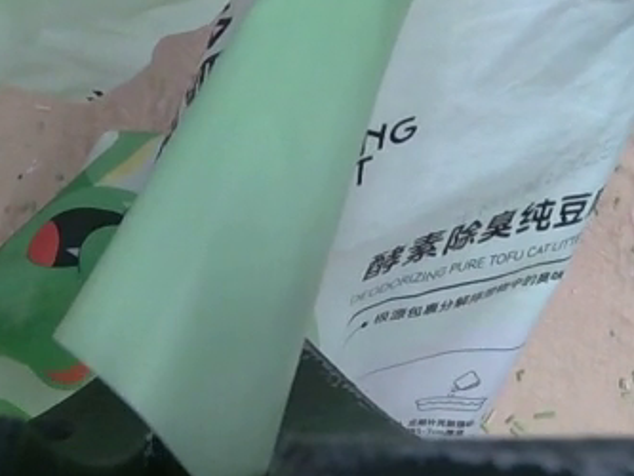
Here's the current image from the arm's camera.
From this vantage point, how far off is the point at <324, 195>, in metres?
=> 0.08 metres
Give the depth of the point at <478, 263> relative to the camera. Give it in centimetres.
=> 19 centimetres
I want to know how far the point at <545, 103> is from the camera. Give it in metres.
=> 0.17 metres
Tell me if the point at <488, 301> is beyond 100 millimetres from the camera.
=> yes
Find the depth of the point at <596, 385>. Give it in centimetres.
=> 38 centimetres
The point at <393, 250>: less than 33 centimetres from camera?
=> yes
